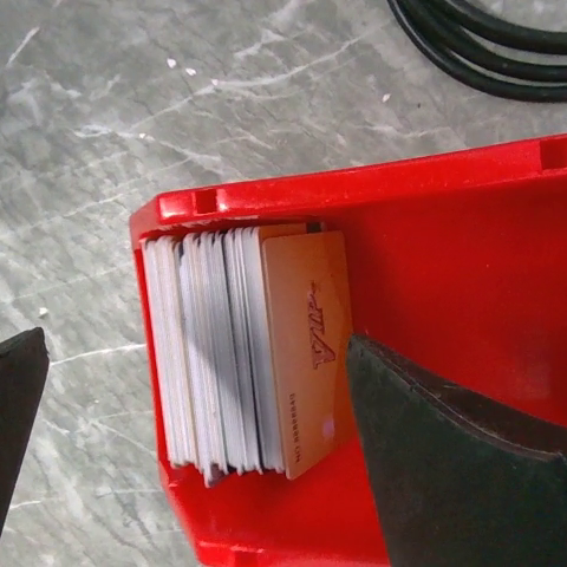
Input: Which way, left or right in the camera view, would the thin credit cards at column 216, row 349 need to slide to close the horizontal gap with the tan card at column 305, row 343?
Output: Right.
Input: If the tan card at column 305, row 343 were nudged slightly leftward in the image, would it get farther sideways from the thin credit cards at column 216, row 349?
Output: No.
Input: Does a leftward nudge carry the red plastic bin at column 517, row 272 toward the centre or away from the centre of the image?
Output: Toward the centre.
